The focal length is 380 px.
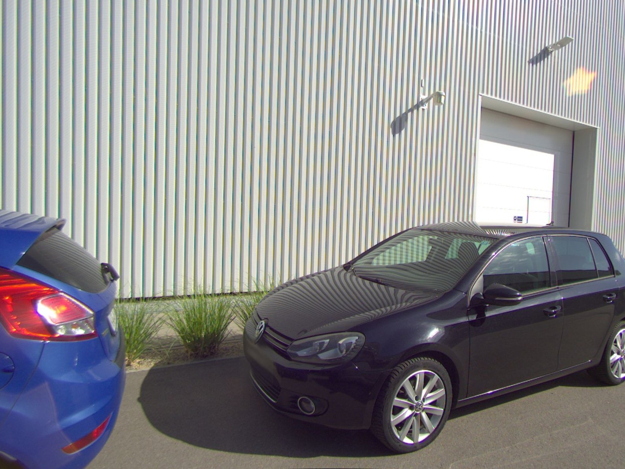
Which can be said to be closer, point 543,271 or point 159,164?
point 543,271

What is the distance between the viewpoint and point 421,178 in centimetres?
830

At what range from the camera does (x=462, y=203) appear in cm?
884

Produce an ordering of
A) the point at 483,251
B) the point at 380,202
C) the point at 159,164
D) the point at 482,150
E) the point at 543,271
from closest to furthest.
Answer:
the point at 483,251
the point at 543,271
the point at 159,164
the point at 380,202
the point at 482,150

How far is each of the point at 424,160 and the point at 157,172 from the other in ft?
17.5

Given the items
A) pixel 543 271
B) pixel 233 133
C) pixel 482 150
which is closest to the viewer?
pixel 543 271

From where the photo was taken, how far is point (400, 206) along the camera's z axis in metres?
8.05

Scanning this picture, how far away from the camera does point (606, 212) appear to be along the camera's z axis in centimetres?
1161

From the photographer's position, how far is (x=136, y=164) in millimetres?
5854

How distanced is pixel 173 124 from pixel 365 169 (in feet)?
11.7

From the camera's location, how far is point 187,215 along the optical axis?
244 inches

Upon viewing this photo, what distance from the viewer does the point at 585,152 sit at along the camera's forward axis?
11.2 meters

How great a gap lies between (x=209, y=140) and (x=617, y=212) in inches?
505

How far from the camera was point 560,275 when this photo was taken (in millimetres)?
3254

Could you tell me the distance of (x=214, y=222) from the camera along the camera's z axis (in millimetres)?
6411

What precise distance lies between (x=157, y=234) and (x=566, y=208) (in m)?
11.9

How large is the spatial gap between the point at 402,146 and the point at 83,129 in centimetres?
566

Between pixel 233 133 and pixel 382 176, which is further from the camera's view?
pixel 382 176

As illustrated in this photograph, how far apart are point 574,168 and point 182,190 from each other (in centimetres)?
1159

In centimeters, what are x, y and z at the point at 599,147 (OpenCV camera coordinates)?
(879, -257, 1130)

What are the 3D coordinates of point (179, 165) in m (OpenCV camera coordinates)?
(-2.05, -1.03, 6.13)

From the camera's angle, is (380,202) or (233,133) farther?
(380,202)

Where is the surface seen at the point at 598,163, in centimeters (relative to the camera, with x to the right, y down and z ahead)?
(879, -211, 1133)
